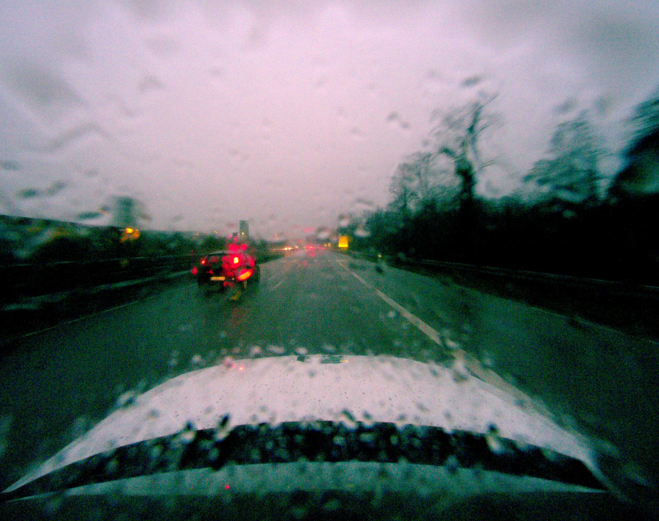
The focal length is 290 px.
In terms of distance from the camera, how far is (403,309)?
7096 mm

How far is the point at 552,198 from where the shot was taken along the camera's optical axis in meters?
49.0

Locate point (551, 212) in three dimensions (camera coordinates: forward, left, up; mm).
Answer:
(14507, -10781, 2352)

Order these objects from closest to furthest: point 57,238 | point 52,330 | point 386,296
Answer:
1. point 52,330
2. point 386,296
3. point 57,238

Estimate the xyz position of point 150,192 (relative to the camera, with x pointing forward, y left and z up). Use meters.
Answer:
(9.99, 6.45, 2.43)

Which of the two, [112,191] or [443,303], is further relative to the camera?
[112,191]

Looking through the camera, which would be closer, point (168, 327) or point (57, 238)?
point (168, 327)

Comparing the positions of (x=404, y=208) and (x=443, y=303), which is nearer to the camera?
(x=443, y=303)

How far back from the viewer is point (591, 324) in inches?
239

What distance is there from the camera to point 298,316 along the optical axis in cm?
646

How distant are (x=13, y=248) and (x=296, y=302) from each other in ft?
78.5

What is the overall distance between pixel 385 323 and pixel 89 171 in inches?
413

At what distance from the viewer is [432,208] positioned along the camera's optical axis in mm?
47711

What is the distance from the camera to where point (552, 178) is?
4829cm

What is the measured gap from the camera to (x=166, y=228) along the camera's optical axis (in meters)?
10.2

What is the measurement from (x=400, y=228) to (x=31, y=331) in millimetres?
61024

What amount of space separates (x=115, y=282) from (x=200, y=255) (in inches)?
146

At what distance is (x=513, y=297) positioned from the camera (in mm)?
8826

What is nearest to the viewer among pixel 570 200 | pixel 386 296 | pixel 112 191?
pixel 386 296

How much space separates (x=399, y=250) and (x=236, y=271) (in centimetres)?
3392

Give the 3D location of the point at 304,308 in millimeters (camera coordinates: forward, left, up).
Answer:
(7152, 621, -1166)

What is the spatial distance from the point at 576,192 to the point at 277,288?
1464 cm

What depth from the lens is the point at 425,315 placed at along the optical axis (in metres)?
6.41
